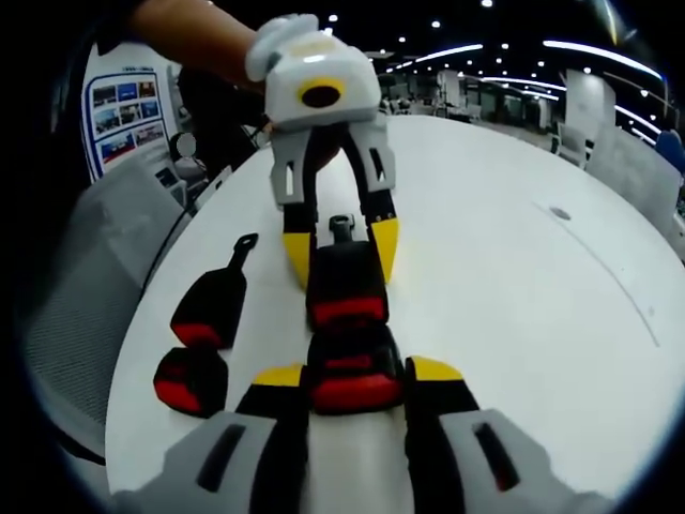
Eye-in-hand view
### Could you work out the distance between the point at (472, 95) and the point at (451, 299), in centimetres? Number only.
629.2

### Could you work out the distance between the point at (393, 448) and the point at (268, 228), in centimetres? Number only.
26.3

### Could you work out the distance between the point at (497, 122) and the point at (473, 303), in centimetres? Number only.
624.2

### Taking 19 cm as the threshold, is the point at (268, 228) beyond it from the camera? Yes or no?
yes

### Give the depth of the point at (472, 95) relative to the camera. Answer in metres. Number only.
3.830

